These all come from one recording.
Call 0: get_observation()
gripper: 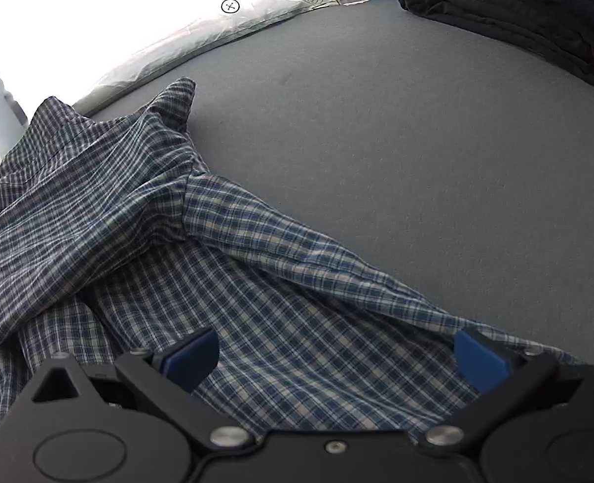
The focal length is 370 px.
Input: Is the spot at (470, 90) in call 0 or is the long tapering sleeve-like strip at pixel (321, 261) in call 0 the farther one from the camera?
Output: the spot at (470, 90) in call 0
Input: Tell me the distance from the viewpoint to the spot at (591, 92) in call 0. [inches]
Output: 12.0 inches
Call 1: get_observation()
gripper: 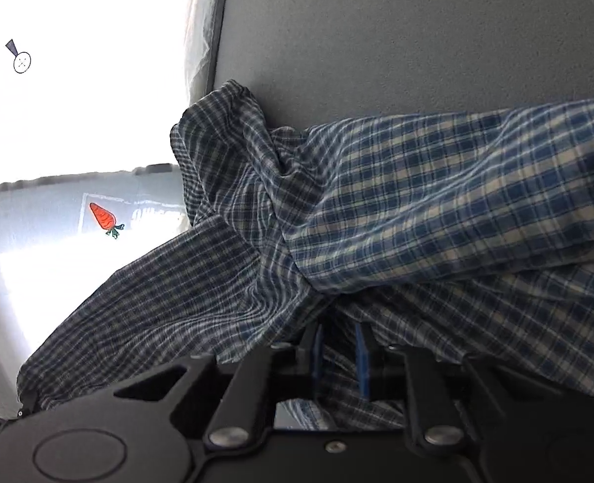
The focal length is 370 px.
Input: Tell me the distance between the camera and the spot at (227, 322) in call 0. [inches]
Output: 8.7 inches
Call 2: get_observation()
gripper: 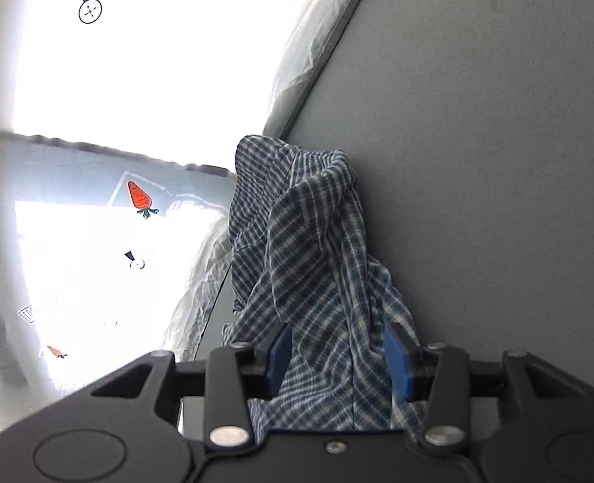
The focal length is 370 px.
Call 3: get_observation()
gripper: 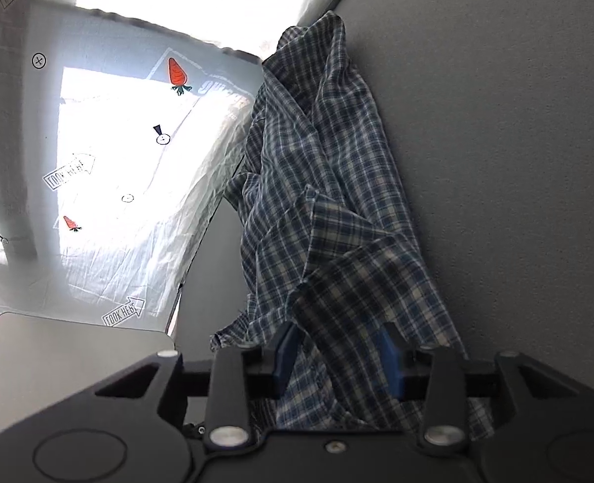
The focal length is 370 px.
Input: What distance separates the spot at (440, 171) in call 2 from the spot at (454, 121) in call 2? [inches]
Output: 1.3 inches
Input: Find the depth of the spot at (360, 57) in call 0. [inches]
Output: 15.7 inches
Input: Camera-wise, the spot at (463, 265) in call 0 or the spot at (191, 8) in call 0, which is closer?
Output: the spot at (463, 265) in call 0
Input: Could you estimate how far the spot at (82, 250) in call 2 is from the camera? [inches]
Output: 20.1 inches
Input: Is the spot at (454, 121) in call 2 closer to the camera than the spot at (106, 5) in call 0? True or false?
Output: true
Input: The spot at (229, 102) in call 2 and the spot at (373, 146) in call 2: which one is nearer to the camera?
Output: the spot at (373, 146) in call 2
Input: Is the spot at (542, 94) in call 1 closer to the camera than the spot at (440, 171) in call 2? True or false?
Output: true
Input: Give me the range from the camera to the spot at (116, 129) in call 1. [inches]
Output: 17.7 inches
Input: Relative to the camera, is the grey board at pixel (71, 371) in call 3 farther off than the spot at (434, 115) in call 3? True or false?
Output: true
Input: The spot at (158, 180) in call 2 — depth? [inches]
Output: 18.4 inches
